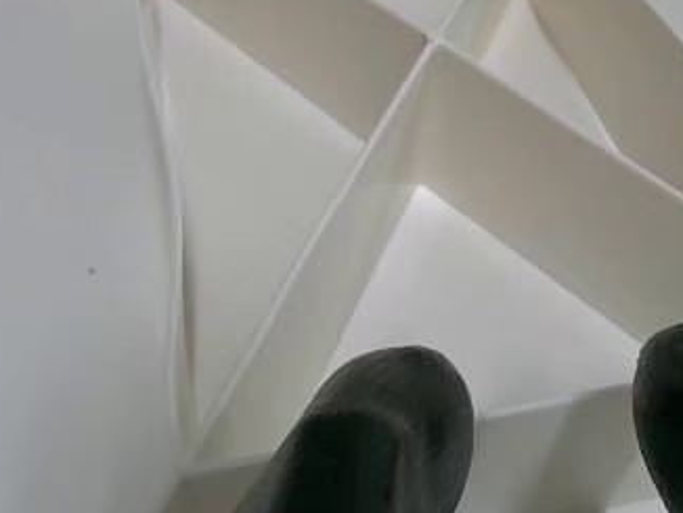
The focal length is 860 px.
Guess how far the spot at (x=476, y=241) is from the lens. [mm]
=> I'd estimate 185 millimetres.
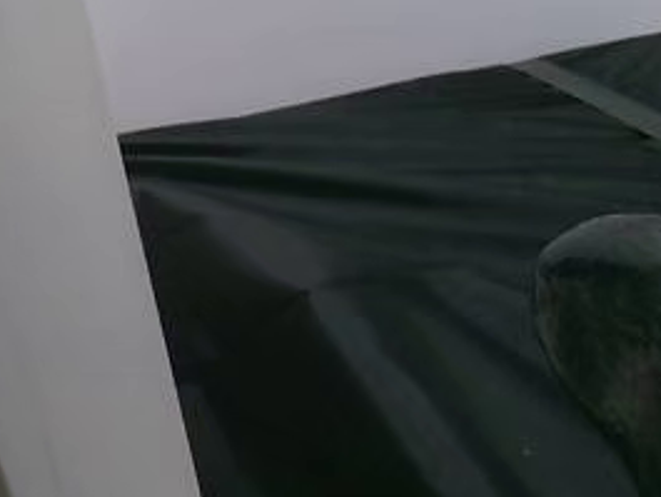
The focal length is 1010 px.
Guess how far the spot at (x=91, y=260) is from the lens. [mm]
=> I'd estimate 101 millimetres.
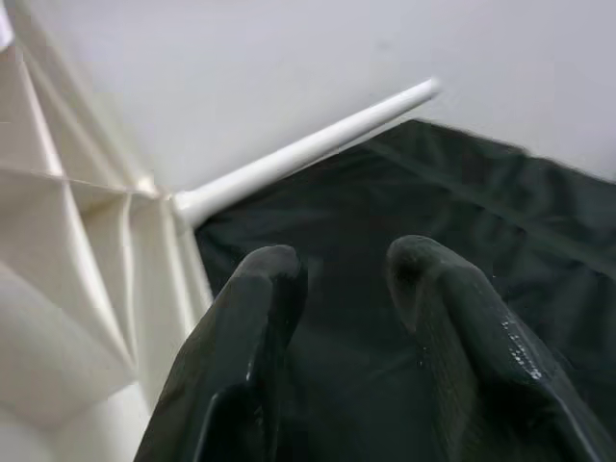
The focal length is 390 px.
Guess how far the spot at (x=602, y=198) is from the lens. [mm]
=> I'd estimate 352 millimetres.
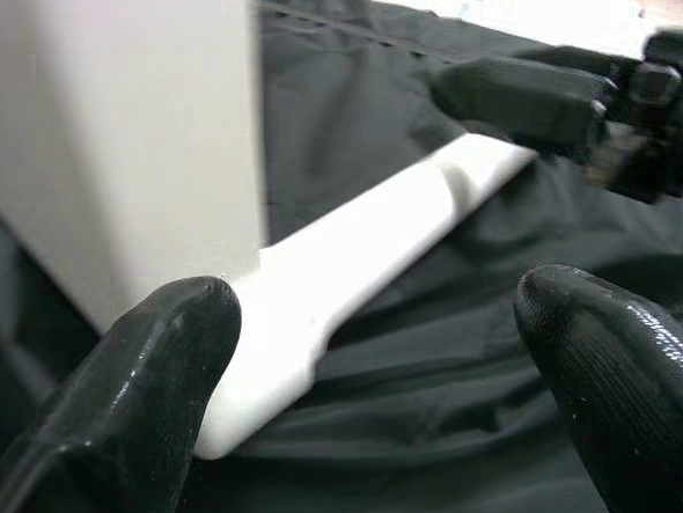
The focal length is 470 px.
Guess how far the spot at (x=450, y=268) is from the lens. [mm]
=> I'd estimate 221 millimetres.
